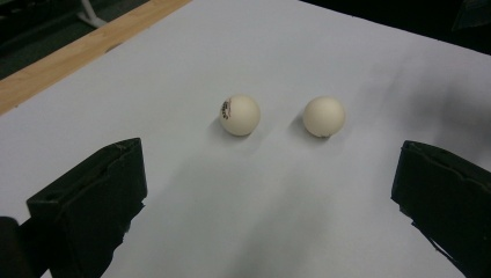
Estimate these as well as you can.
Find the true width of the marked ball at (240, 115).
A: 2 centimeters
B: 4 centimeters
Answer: B
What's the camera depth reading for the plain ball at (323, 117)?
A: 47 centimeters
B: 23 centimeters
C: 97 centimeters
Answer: B
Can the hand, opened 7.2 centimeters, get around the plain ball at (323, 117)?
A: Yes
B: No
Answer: A
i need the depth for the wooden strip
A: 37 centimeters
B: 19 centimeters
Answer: A
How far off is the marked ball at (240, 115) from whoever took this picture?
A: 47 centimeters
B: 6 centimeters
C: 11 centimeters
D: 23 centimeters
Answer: D
